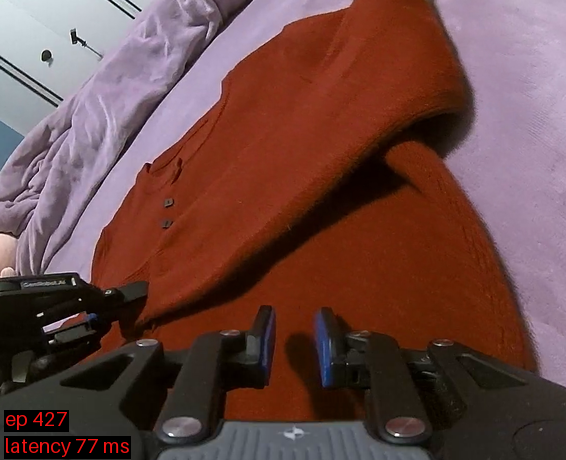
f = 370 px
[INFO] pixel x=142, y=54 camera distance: 0.692 m
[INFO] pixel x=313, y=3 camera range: 0.382 m
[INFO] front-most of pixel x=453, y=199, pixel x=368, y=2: pixel x=453, y=199
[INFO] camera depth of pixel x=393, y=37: 0.184 m
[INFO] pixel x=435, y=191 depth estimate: 0.142 m
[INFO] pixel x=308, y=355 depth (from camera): 0.148 m
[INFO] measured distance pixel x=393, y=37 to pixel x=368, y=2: 0.049 m
